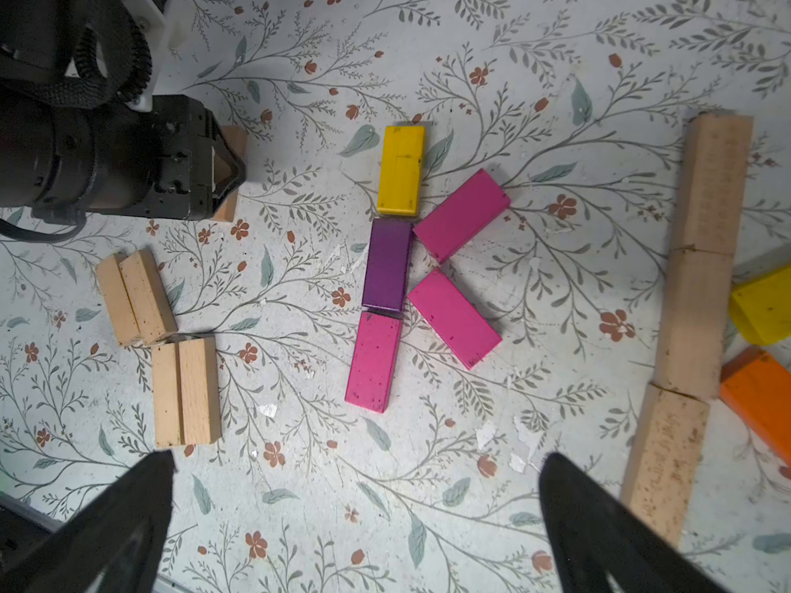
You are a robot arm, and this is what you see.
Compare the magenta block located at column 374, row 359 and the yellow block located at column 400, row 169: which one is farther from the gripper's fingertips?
the yellow block
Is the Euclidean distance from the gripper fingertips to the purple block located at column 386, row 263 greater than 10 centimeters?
yes
